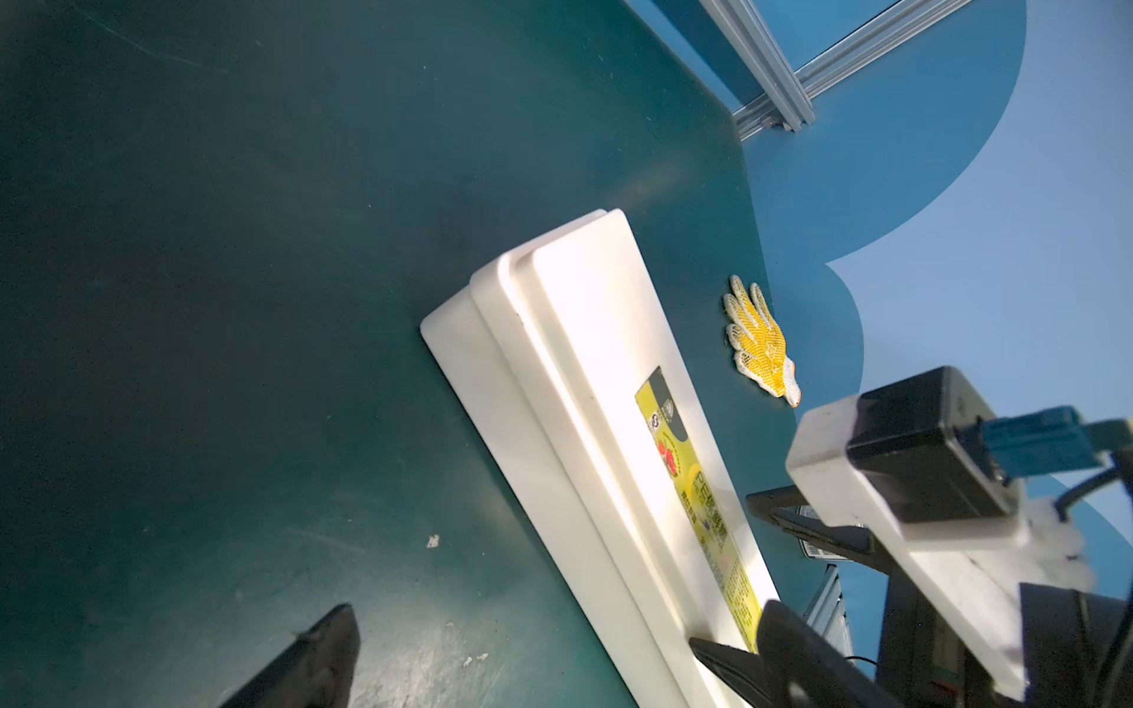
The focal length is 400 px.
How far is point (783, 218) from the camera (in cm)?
65.3
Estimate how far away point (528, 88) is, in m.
0.294
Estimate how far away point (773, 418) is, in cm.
54.2
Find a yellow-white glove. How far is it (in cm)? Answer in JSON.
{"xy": [757, 340], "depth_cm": 52.5}
